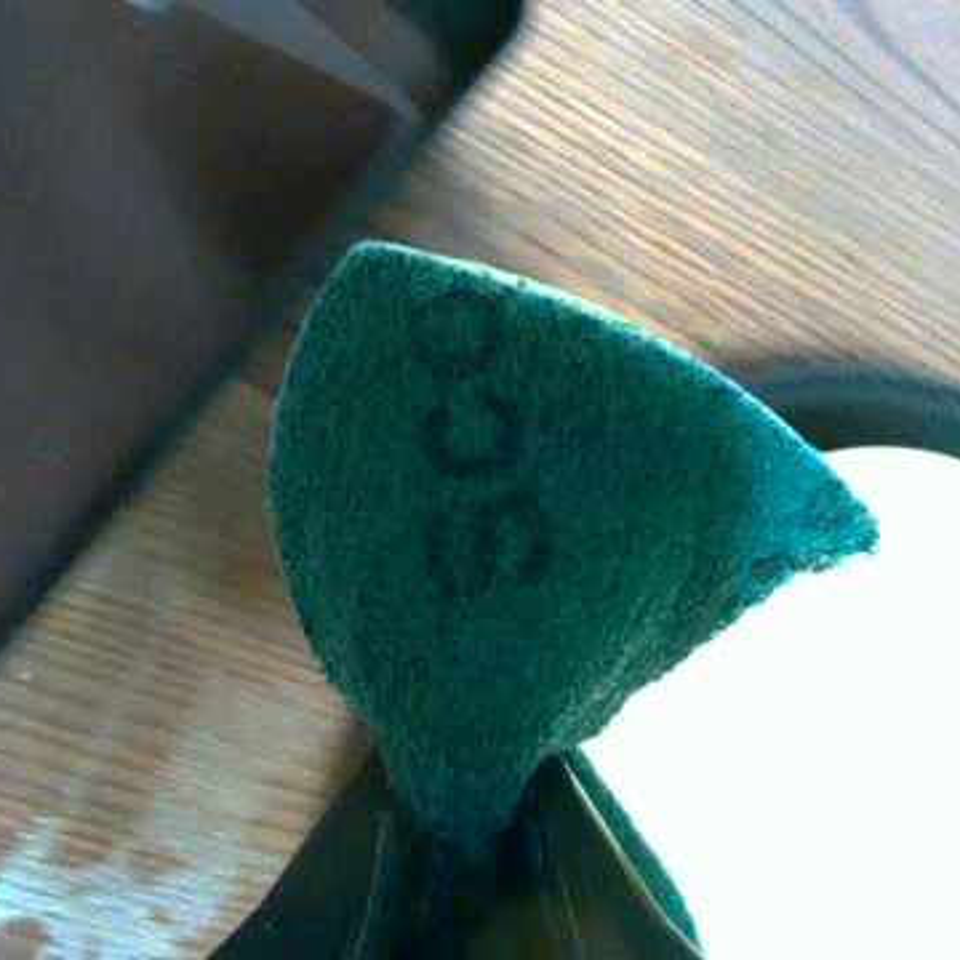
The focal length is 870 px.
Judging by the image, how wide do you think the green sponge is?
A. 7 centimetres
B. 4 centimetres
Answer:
B. 4 centimetres
